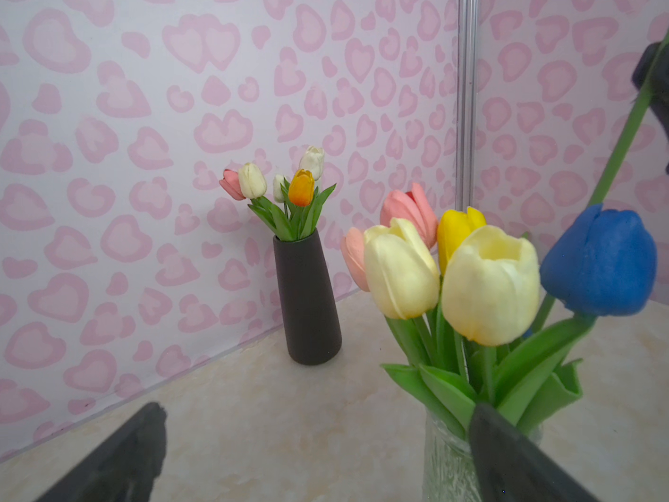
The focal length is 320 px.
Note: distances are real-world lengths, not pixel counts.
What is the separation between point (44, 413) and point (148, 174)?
394 mm

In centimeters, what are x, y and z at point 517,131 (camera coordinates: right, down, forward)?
(41.4, -25.6, 74.8)

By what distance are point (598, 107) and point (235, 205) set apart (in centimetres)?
69.9

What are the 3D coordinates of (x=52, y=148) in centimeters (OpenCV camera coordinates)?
(-39.4, -13.3, 40.9)

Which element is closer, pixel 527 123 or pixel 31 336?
pixel 31 336

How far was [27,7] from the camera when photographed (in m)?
0.36

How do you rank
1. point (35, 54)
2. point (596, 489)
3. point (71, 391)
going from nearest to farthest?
point (596, 489), point (35, 54), point (71, 391)

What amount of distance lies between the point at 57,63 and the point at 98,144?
0.10 meters

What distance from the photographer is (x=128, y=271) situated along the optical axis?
497mm

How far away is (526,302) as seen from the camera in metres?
0.12

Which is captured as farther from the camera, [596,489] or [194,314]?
[194,314]

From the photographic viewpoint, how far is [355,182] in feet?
2.30

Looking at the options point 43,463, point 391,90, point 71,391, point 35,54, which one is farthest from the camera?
point 391,90

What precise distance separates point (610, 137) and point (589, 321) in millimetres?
669

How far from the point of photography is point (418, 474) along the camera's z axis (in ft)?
1.23

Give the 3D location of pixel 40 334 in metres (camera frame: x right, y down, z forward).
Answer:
(-0.445, 0.117, 0.451)

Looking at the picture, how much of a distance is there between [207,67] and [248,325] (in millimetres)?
446

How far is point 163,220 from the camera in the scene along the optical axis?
50.8cm

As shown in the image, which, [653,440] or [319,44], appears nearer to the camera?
[653,440]

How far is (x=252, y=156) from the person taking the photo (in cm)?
56.4

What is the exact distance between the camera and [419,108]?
2.444 ft

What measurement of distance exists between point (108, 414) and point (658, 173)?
1.00 metres

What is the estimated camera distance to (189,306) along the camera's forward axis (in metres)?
0.57
